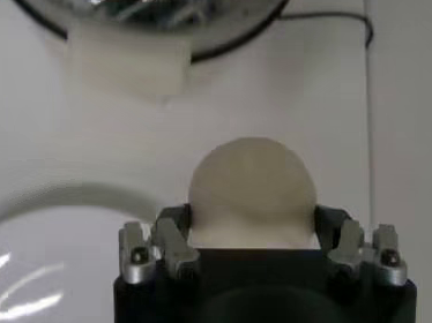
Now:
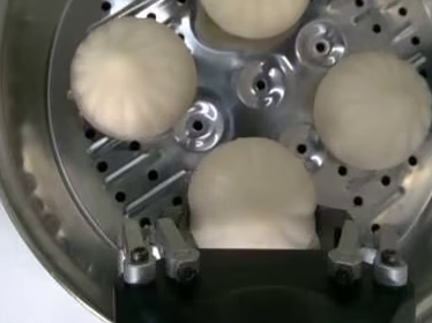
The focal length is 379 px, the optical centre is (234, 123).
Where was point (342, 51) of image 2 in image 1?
out of view
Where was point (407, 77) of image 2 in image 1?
out of view
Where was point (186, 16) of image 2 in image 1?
out of view
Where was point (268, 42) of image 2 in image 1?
out of view
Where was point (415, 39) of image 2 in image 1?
out of view
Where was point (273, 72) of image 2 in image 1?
out of view
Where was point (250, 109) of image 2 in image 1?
out of view
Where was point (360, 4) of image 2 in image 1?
out of view
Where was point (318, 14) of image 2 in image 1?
out of view
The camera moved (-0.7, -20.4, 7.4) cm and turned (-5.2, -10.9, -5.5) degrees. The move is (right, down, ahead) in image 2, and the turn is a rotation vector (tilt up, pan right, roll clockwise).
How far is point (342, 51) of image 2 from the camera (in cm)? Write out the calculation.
Match in image 1: out of view, so can't triangulate
Depth by eye ≈ 26.9 cm
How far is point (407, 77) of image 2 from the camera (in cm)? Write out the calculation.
Match in image 1: out of view, so can't triangulate
Depth by eye ≈ 23.0 cm
